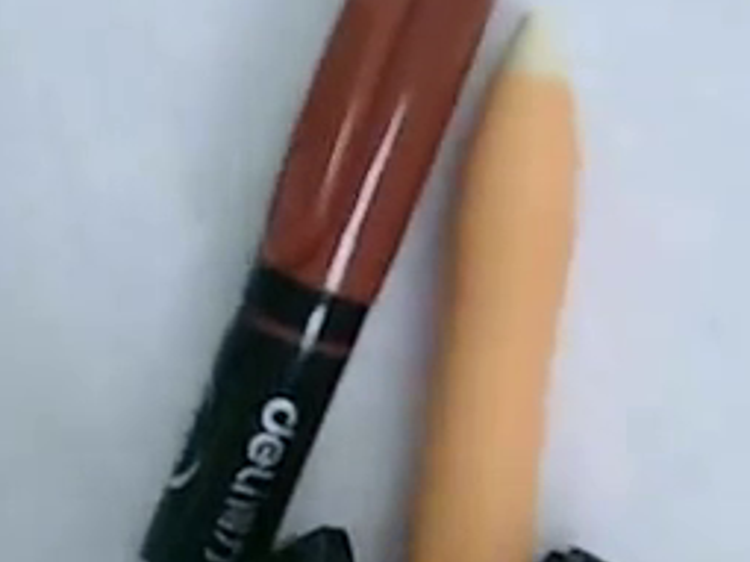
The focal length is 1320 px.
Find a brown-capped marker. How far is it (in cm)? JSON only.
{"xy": [345, 216], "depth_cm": 13.4}
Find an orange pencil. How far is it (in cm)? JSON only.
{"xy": [489, 333], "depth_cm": 14.0}
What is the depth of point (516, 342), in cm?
14.0
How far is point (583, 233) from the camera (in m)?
0.143
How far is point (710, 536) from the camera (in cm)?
14.6
